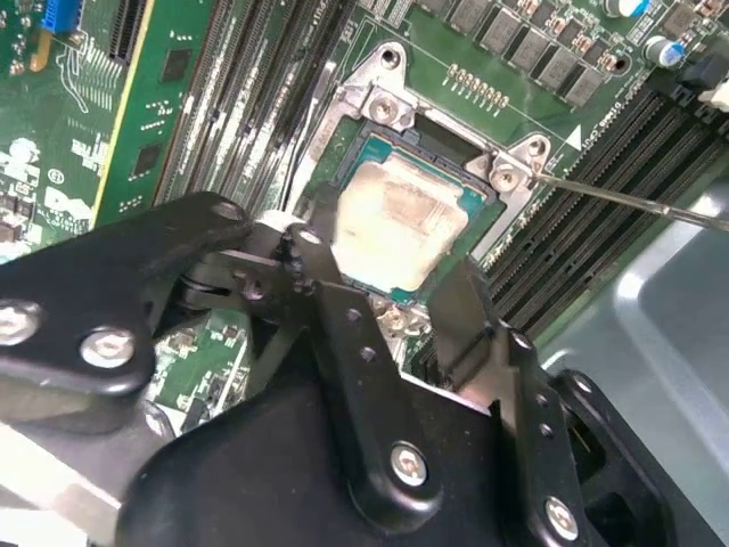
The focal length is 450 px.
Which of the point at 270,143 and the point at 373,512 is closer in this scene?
the point at 373,512

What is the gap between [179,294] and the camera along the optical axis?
0.095m

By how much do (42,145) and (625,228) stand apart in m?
0.205

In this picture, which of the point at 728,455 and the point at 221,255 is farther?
the point at 728,455

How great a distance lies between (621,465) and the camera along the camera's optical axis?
9.2 centimetres

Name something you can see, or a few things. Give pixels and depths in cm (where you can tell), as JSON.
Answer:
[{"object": "pale beige-grey square cpu", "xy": [403, 217], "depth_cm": 15.4}, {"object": "thin silvery locking lever", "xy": [637, 199]}]

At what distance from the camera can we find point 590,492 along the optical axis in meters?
0.092

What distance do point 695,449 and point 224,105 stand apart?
173 millimetres

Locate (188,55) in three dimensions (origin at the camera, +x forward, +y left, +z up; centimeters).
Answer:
(12.2, 4.7, 5.9)

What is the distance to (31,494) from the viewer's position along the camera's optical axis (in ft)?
0.185

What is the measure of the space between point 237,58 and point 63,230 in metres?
0.095

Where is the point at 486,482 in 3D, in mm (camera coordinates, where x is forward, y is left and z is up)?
(75, -21, -35)

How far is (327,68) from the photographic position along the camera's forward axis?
5.28 inches

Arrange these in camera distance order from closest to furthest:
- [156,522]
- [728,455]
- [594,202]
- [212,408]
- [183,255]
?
[156,522] < [183,255] < [728,455] < [594,202] < [212,408]

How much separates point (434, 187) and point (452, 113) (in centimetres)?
2.4

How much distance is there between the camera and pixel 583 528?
6.7cm

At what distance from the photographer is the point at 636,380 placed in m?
0.155

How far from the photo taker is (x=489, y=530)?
6.7 centimetres
